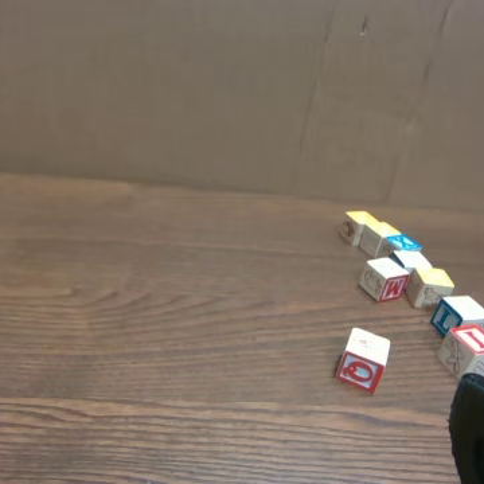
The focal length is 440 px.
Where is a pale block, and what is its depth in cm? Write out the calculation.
Position in the image: (385, 276)
Edges: (364, 267), (402, 292)
Size in pixels = √((402 − 364)² + (292 − 267)²) = 45 px
Physical size ≈ 4.4 cm
Distance from the camera = focal length × physical size ÷ size in pixels = 440 × 4.4 ÷ 45 = 43.0 cm
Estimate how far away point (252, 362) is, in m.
0.34
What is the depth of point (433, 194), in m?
0.65
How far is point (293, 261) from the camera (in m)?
0.47
